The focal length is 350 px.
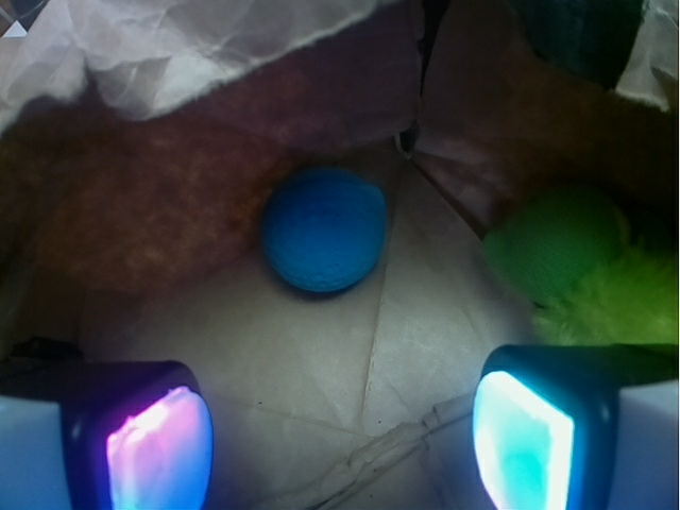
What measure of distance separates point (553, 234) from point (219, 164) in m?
0.100

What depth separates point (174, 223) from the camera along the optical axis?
124 mm

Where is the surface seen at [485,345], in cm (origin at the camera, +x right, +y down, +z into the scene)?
(5.3, 2.8, 11.4)

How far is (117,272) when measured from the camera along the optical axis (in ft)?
0.398

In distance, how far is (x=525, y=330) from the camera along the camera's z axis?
114 mm

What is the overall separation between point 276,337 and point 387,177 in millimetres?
75

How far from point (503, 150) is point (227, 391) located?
118mm

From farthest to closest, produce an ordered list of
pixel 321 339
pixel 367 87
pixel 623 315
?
pixel 321 339, pixel 367 87, pixel 623 315

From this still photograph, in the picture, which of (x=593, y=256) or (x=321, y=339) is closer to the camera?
(x=593, y=256)

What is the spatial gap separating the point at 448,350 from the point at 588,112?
78 mm

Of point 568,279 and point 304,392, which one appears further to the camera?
point 304,392

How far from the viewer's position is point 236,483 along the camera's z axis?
0.349 feet

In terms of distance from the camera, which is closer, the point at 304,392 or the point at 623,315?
the point at 623,315

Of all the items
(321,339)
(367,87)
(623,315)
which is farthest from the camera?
(321,339)

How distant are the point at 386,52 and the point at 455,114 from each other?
0.029m

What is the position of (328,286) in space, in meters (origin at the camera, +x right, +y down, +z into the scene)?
(0.002, 0.008, 0.110)

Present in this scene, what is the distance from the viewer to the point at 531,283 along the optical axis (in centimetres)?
9.2

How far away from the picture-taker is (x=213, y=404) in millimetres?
117

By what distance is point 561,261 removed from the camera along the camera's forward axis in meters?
0.085

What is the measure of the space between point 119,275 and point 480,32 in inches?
5.17

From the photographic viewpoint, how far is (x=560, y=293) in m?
0.086

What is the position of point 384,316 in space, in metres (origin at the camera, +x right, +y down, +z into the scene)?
(0.021, 0.019, 0.121)

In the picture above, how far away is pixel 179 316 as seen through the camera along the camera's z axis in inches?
5.10
